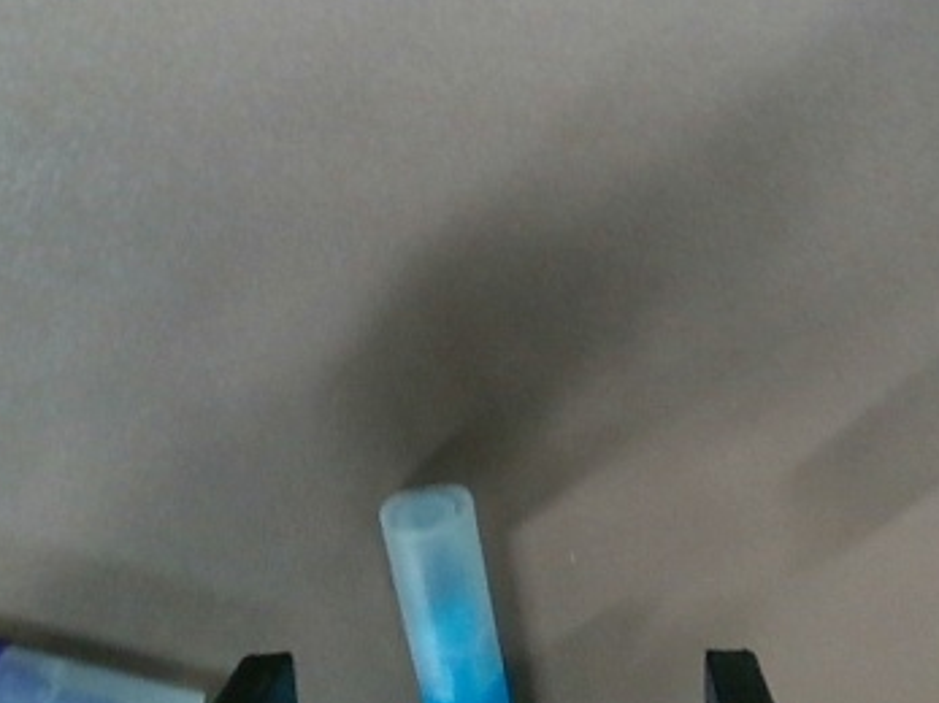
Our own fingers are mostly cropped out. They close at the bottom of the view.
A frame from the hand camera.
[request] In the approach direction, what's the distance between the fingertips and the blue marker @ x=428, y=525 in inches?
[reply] about 0.6 inches
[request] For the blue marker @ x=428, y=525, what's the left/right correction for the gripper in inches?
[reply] 0.5 inches to the left
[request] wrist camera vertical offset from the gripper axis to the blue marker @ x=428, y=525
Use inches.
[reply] 0.9 inches up
